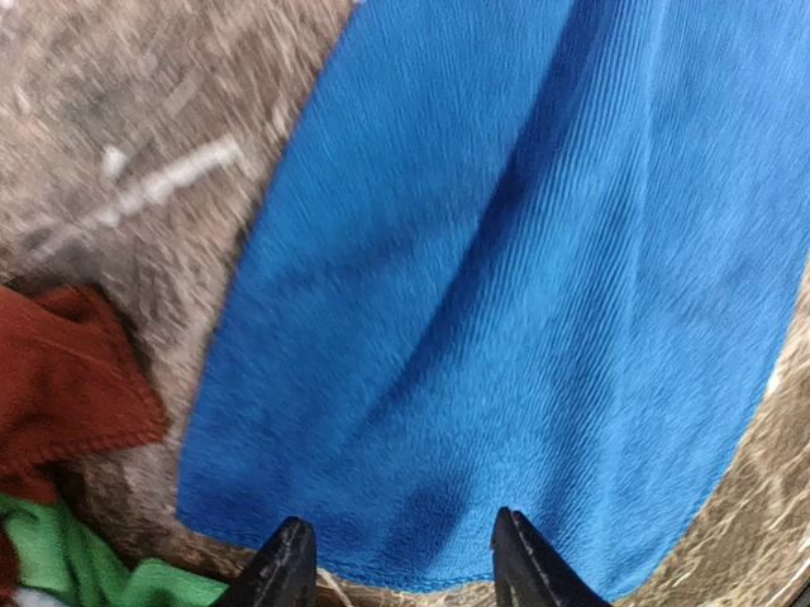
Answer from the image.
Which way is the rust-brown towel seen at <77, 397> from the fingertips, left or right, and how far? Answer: left: 10.1 cm
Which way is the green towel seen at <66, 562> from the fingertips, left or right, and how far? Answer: left: 12.6 cm
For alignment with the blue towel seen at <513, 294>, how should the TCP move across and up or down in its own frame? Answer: right: 2.6 cm and up: 4.9 cm
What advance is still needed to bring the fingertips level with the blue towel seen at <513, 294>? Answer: around 3.0 cm
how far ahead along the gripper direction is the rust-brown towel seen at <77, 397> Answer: around 2.4 cm
